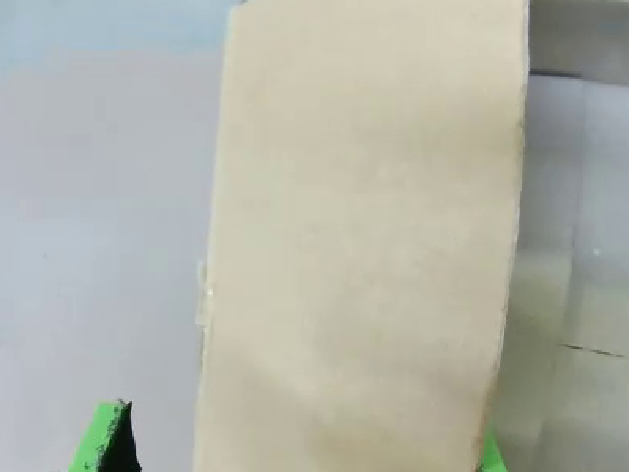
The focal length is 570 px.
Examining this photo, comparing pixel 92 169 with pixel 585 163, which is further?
pixel 92 169

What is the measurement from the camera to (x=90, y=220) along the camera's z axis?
0.364 meters

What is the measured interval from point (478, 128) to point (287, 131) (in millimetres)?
72

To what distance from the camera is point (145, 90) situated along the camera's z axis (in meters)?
0.344

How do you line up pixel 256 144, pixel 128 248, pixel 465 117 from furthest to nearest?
pixel 128 248, pixel 256 144, pixel 465 117

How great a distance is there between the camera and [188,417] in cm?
33.2

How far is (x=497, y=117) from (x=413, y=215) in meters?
0.031

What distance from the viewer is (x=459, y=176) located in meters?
0.125

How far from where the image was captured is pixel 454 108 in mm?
128

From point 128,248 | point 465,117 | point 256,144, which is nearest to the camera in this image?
point 465,117

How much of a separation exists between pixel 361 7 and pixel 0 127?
36.7 centimetres

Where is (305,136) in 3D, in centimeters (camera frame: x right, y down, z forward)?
(-0.3, -3.0, 17.1)

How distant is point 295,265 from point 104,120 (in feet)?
0.816

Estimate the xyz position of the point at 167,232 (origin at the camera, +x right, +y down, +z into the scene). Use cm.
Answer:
(-8.8, -0.3, 33.6)

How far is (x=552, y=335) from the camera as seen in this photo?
0.819 ft

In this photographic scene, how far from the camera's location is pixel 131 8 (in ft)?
3.709

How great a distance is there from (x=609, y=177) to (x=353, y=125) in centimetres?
15.2

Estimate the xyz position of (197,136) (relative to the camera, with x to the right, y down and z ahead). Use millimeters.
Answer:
(-67, -59, 326)

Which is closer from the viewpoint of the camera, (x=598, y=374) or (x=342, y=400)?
(x=342, y=400)

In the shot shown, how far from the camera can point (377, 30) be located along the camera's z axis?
5.91 inches

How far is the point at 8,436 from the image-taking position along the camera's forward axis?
0.414 metres

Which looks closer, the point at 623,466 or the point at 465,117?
the point at 465,117
